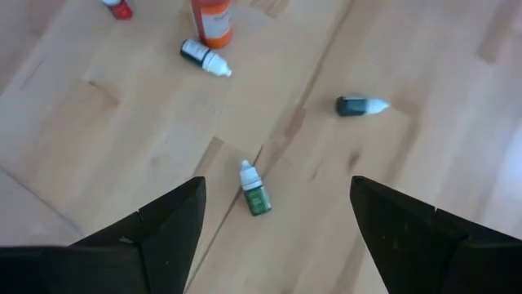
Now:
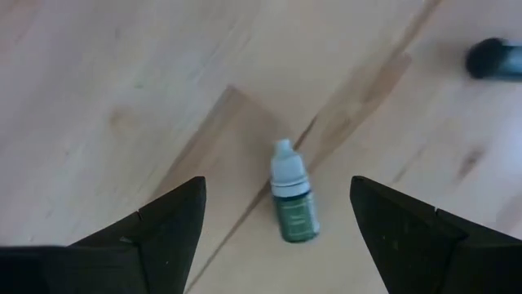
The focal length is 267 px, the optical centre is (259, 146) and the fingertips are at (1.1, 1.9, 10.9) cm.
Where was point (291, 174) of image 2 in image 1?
[250, 177]
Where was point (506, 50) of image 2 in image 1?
[345, 101]
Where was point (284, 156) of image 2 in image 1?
[245, 168]
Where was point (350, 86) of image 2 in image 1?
[277, 128]
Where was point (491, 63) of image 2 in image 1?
[342, 108]
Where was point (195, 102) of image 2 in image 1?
[196, 148]
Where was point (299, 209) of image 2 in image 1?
[257, 194]
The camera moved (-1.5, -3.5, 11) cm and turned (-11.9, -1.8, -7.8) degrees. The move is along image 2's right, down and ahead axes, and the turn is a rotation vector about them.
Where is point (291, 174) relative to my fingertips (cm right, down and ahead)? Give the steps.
Match in image 1: (250, 177)
Lens distortion: small
With the camera's turn undone = (250, 177) rotated by (11.9, 1.8, 7.8) degrees = (258, 121)
Shift in y = 121 - 174 = -53 px
Pixels from centre = 121 - 146 = -25 px
Depth = (focal length · move down - pixels from centre · move ahead) / shift = (267 · (-3.5) - (-25) · 11) / (-53) = (-934.5 - (-275)) / (-53) = -659.5 / (-53) = 12.4 cm
Right of the camera = (x - centre x) · depth / focal length = (291 - 259) · 12.4 / 267 = 1.5 cm
Down from the camera = (y - centre y) · depth / focal length = (174 - 146) · 12.4 / 267 = 1.3 cm
From the fingertips = (right, down, depth) - fingertips = (1.5, 1.3, 12.4) - (1.1, 1.9, 10.9) = (0.4, -0.6, 1.5) cm
Is that point where the fingertips would close? no
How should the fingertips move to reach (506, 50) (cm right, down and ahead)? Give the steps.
Match in image 1: (345, 101)
Lens distortion: small
With the camera's turn undone = (345, 101) rotated by (11.9, 1.8, 7.8) degrees = (369, 54)
Shift in x = 369 - 506 = -137 px
Pixels from centre = 369 - 259 = 110 px
Depth = (focal length · move right - pixels from centre · move ahead) / shift = (267 · (-1.5) - 110 · 11) / (-137) = (-400.5 - 1210) / (-137) = -1610.5 / (-137) = 11.8 cm
Right of the camera ≈ 11.1 cm
Down from the camera ≈ -4.3 cm
From the fingertips = (right, down, depth) - fingertips = (11.1, -4.3, 11.8) - (1.1, 1.9, 10.9) = (10.0, -6.2, 0.9) cm
Is that point where the fingertips would close? no
